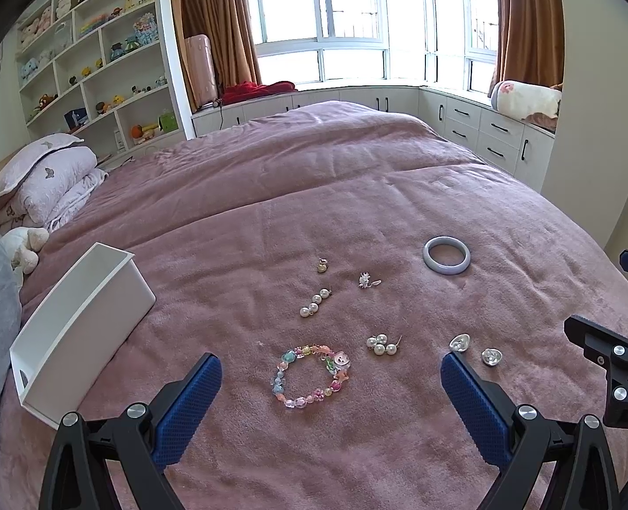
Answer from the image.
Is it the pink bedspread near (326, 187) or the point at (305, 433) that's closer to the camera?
The point at (305, 433) is closer.
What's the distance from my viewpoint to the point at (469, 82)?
Depth: 1866 mm.
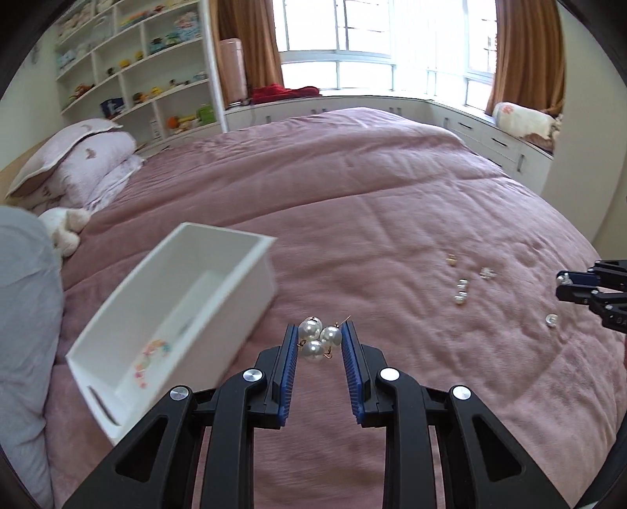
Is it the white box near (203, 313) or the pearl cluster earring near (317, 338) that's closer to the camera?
The pearl cluster earring is closer.
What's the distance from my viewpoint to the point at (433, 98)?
Depth: 1881 mm.
